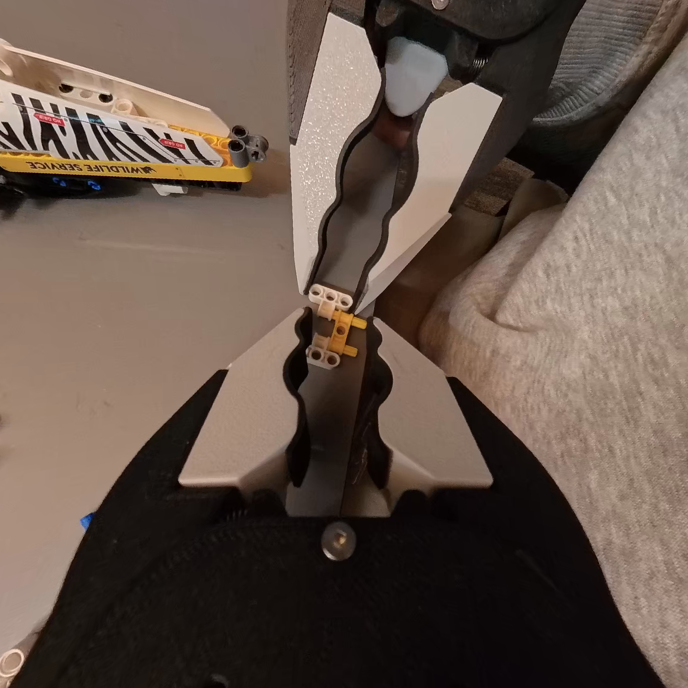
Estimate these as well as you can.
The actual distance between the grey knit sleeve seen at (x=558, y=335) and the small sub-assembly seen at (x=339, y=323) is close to 10.4 centimeters.
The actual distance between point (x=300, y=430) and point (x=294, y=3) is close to 14.0 centimeters.
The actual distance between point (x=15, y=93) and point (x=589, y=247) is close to 23.3 centimeters.
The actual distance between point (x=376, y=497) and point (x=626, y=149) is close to 19.5 centimeters.
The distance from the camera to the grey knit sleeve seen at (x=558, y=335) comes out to 13.5 centimeters.
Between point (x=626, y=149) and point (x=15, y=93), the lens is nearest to point (x=15, y=93).
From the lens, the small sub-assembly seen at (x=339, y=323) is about 15.1 centimeters away.
